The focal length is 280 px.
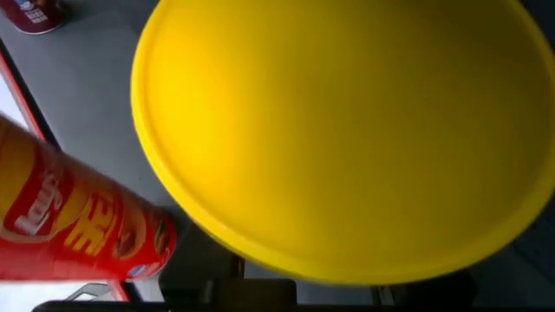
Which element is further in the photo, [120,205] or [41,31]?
[41,31]

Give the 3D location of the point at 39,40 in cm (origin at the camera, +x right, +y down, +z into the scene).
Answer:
(-29.3, -14.5, 35.1)

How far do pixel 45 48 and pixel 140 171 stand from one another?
0.218 m

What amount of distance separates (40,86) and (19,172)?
297 millimetres

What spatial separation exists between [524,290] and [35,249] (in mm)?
348

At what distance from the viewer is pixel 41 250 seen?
0.115 m

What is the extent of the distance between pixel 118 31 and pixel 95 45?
0.108 feet

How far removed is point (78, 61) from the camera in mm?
339

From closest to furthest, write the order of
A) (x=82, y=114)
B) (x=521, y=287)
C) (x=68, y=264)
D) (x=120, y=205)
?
(x=68, y=264)
(x=120, y=205)
(x=521, y=287)
(x=82, y=114)

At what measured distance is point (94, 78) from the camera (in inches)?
12.96

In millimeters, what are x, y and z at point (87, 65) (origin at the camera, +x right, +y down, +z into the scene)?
(-225, -109, 337)

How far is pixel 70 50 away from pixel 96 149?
151 millimetres

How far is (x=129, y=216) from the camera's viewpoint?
0.576ft

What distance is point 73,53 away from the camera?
1.129ft

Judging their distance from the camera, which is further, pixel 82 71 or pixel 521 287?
pixel 82 71

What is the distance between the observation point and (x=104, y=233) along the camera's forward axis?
149 millimetres

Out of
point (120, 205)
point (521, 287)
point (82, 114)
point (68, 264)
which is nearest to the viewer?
point (68, 264)

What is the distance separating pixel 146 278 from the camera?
23.4cm

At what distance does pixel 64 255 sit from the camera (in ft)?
0.418

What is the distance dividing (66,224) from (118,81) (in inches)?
10.04

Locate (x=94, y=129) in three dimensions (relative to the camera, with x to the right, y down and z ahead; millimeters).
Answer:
(-193, -29, 300)

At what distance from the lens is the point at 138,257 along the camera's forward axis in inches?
7.51

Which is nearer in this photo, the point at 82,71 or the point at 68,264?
the point at 68,264
